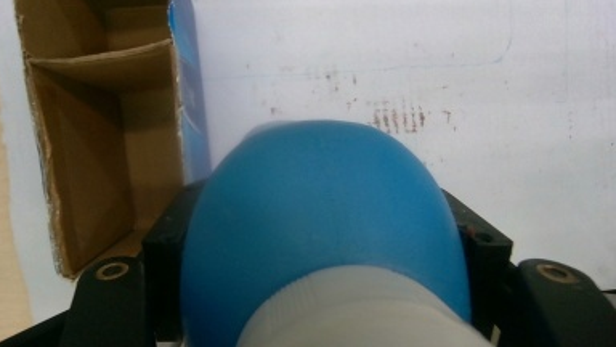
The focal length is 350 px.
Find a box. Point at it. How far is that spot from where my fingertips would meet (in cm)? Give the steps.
Where the fingertips would meet: at (305, 203), depth ~ 11.4 cm
Box: at (121, 156), depth ~ 37.8 cm
Forward = object depth - fingertip depth = 37.8 - 11.4 = 26.4 cm
Right of the fingertips ~ -17.9 cm
Down from the fingertips ~ -3.3 cm
Distance = sqrt(forward**2 + right**2 + down**2) = sqrt(26.4**2 + (-17.9)**2 + (-3.3)**2) = 32.1 cm
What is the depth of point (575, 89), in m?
0.43
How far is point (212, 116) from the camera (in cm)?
40.2
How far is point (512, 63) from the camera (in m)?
0.42
